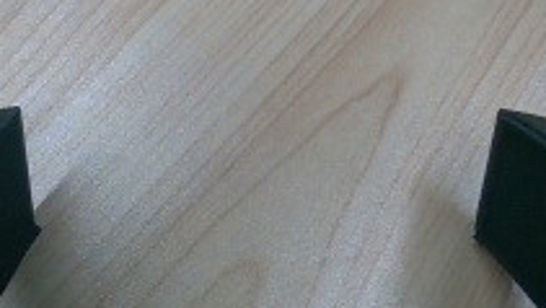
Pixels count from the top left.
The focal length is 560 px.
Input: Determine whether point (190, 257) is located at a distance greater than 20 cm from the camera.
Output: no
Input: what depth is point (404, 254) at
Output: 10 cm
Input: Let me know the depth of point (221, 125).
Output: 11 cm
Input: Camera-to-point (394, 195) range?
Output: 11 cm
Input: Give me the depth of point (58, 14).
Output: 12 cm
Input: What's the camera depth reading for point (267, 151)?
Output: 11 cm
Input: Depth of point (102, 174) from the viewer?
Output: 10 cm
